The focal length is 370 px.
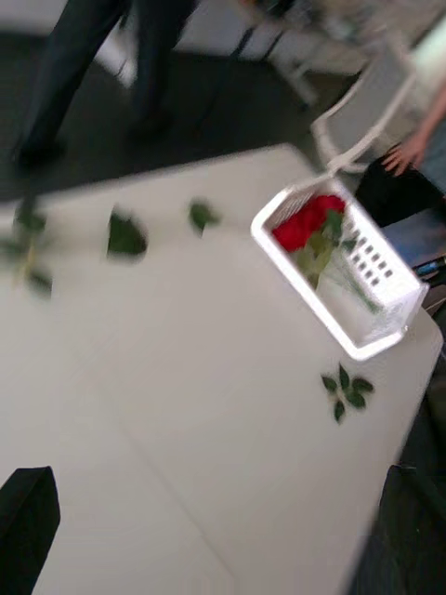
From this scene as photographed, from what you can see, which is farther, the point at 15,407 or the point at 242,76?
the point at 242,76

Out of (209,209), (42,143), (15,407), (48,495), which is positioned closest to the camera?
(48,495)

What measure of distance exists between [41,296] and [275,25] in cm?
180.8

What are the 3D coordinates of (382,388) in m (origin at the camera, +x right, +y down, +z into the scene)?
(0.349, 0.196, 0.785)

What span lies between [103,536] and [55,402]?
0.16 metres

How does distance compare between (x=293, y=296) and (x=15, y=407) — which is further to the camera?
(x=293, y=296)

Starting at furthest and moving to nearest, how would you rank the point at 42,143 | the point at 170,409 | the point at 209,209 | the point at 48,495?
the point at 42,143 > the point at 209,209 > the point at 170,409 > the point at 48,495

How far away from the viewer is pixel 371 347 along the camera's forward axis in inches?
28.52

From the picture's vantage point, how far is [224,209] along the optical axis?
0.79m

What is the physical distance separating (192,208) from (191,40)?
246.0 centimetres

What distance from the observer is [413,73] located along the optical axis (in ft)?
5.19

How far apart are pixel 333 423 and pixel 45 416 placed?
48.2cm

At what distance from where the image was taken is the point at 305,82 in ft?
11.65

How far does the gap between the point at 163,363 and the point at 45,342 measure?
16.6 cm

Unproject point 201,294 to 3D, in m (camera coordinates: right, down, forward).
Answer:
(-0.035, -0.006, 0.643)

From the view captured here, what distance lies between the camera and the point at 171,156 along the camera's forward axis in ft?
6.43

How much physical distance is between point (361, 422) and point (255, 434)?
10.25 inches

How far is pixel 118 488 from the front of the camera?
433mm

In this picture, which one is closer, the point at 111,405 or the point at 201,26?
the point at 111,405

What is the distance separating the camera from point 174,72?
240.2 cm

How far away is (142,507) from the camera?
1.436 ft

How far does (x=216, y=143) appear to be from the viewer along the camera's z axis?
7.396 ft

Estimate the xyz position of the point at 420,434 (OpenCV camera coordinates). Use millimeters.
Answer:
(1078, 741, 1953)
